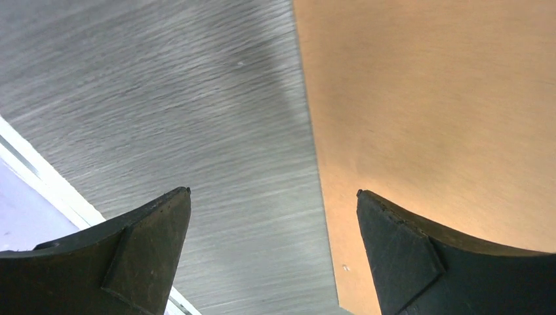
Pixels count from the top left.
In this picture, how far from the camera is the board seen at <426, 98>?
135mm
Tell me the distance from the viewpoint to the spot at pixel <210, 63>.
143mm
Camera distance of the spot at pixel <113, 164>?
181mm
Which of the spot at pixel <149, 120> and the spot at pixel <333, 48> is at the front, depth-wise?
the spot at pixel <333, 48>
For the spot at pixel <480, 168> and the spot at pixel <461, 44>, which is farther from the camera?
the spot at pixel <480, 168>
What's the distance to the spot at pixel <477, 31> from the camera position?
112mm
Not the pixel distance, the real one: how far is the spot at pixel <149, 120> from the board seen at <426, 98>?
147mm
